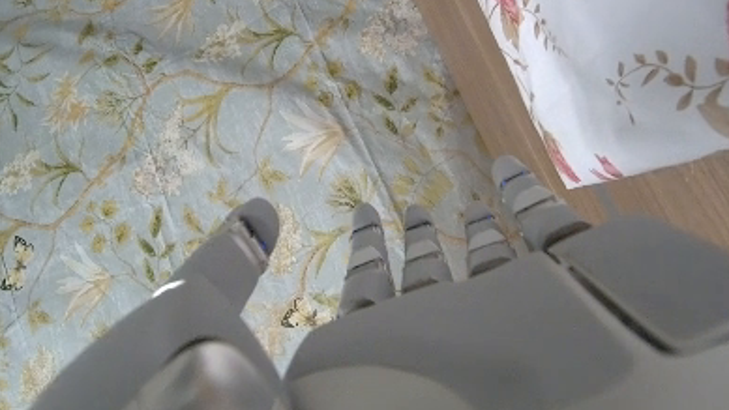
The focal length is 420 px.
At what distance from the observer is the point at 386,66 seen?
646 mm

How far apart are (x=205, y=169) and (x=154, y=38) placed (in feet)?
0.851

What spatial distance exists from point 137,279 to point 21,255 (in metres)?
0.230

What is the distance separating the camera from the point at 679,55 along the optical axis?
6.00 inches

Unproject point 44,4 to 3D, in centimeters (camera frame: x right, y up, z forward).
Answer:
(-64.3, 37.1, 79.7)

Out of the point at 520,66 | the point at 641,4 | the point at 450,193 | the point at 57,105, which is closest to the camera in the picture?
the point at 641,4

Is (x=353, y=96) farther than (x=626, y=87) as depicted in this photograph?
Yes

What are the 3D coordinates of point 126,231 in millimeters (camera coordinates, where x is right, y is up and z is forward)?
(-390, -37, 675)

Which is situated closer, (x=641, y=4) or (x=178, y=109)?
(x=641, y=4)

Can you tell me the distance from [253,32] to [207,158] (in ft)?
0.700

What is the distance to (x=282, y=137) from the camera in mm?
639

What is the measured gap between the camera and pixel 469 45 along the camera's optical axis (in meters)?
0.499

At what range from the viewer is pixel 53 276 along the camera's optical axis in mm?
683

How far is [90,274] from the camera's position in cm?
67.2

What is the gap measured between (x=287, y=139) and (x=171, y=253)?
24.8 centimetres

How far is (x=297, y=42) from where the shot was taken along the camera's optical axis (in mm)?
675

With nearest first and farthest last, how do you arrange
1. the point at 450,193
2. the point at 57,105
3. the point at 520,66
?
the point at 520,66
the point at 450,193
the point at 57,105

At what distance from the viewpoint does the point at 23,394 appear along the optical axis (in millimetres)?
651

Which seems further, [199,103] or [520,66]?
[199,103]

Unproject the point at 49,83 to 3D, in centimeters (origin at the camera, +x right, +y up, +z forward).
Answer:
(-59.0, 21.1, 75.3)

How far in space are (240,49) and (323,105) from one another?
0.186m

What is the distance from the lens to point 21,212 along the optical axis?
71.6cm

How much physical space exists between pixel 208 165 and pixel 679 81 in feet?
2.069
